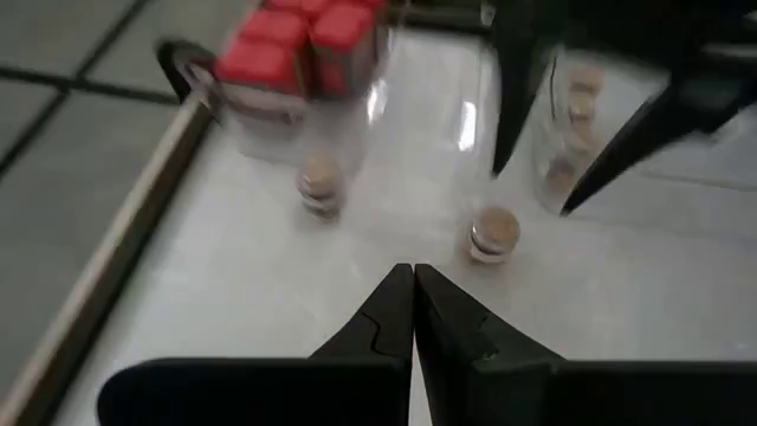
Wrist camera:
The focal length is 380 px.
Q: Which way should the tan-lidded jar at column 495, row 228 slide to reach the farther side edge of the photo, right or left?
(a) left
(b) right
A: a
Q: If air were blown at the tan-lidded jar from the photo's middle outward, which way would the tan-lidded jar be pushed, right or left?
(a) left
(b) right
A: b
